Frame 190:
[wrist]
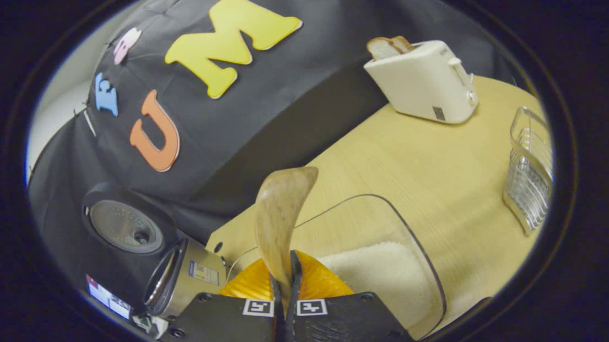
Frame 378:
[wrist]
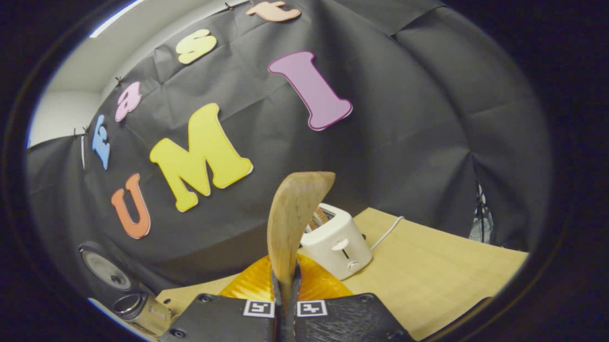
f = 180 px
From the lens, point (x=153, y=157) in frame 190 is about 56.1 cm away.
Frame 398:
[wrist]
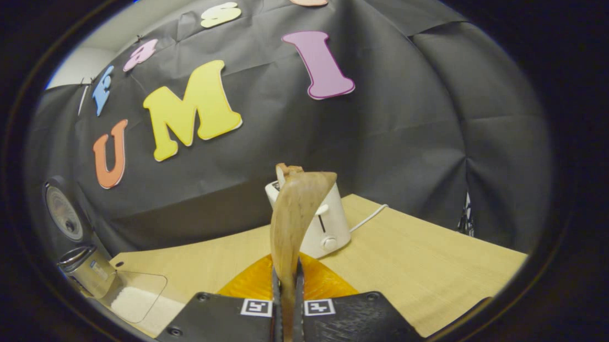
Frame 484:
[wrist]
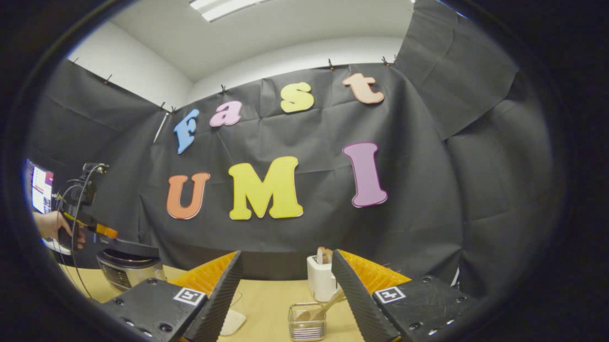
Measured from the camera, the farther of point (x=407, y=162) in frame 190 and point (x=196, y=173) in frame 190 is point (x=196, y=173) in frame 190.
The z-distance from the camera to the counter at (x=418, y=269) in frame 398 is 21.1 cm.
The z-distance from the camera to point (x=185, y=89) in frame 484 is 219.1 cm.
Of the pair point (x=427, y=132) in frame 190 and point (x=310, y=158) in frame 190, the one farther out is point (x=310, y=158) in frame 190.
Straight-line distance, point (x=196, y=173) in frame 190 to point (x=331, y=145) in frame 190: 49.2 cm.
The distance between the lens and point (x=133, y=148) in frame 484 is 89.8 cm.
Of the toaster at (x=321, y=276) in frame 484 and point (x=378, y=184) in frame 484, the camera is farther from point (x=378, y=184) in frame 484.
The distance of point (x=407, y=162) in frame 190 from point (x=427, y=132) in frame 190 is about 10.2 cm.
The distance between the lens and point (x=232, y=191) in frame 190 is 64.8 cm.
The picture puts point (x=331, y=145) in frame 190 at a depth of 55.9 cm.
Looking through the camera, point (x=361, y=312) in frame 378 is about 5.4 cm away.
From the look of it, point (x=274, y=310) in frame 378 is 5.8 cm from the camera.
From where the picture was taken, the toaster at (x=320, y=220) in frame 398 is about 28.8 cm away.
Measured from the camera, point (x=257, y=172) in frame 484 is 83.6 cm away.
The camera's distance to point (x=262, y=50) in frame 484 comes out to 223.5 cm.
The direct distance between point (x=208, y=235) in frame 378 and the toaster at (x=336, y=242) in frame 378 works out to 46.0 cm.
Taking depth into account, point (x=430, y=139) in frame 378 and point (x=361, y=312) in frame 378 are 63.3 cm apart.
